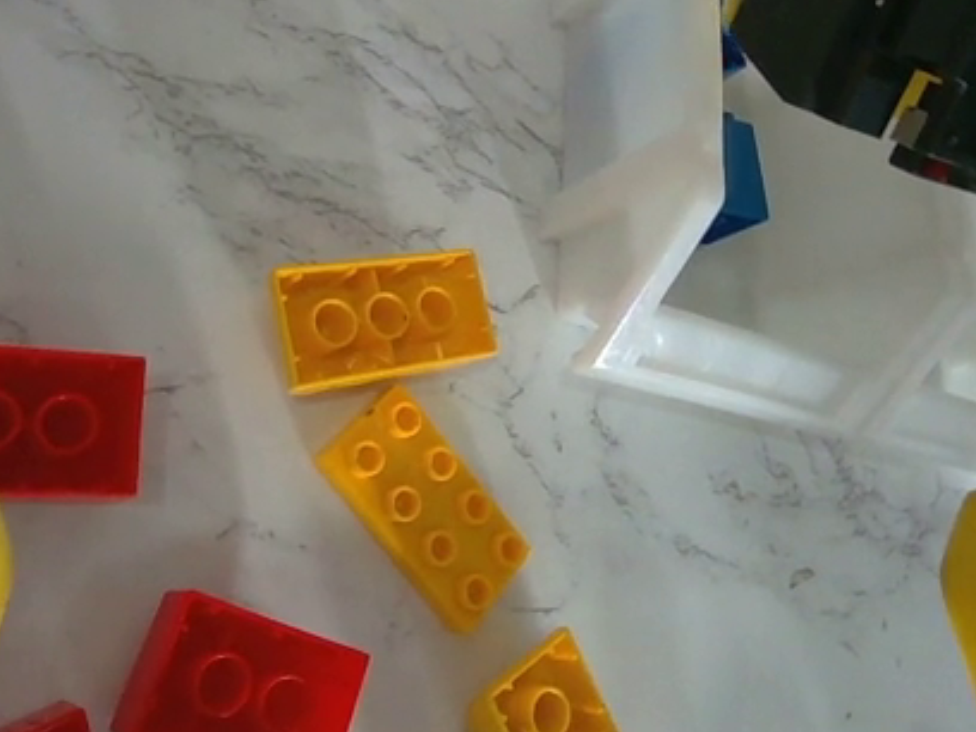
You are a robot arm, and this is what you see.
Pick the item nearer the photo's left edge: the long red lego @ <41, 422> or the yellow lego @ <391, 465>?
the long red lego
If the long red lego @ <41, 422> is towed to the right on screen, is it being pulled toward the yellow lego @ <391, 465>?
yes
